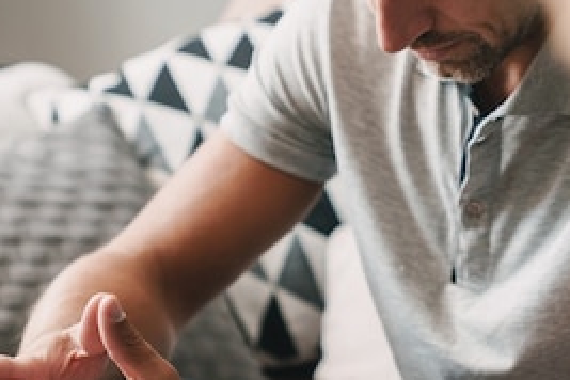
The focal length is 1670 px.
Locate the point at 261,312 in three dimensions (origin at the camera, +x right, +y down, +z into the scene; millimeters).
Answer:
(-28, 148, 2015)

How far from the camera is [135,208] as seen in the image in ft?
6.56

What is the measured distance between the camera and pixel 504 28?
4.53 ft

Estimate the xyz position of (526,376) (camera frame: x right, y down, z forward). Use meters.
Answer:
(0.20, 0.16, 1.39)

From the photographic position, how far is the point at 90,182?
2.01m

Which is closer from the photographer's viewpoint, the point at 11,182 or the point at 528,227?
the point at 528,227

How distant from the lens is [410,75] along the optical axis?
151 cm

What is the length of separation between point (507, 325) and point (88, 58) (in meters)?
1.99

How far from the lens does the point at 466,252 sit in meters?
1.44

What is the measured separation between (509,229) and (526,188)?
0.04 m

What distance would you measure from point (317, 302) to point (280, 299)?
44mm

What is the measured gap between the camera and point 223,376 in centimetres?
187

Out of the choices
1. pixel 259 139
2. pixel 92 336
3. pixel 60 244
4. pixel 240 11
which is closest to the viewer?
pixel 92 336

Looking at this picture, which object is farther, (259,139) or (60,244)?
(60,244)

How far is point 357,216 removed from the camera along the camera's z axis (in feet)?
5.04

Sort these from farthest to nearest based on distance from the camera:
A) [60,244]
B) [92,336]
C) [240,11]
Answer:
[240,11], [60,244], [92,336]

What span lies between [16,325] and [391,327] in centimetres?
47

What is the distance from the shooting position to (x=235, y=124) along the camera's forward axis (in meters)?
1.62

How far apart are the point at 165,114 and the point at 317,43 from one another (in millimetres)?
618

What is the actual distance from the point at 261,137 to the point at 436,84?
196 mm

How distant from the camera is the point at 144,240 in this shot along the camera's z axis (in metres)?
1.58

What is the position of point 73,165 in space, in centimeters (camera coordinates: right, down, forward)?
(-26, -3, 204)

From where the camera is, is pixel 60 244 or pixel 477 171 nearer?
pixel 477 171
